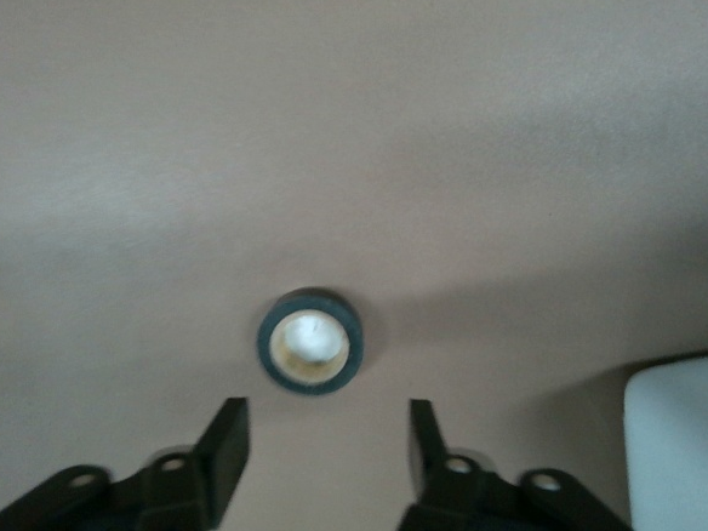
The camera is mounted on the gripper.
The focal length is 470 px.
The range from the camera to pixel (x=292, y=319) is 23.0 centimeters.
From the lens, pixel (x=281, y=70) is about 22.3 centimeters away.
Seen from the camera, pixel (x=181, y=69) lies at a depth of 22.5 centimeters.
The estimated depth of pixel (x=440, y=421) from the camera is 25.1 centimeters.
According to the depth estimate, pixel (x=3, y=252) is 24.5 centimeters from the camera.
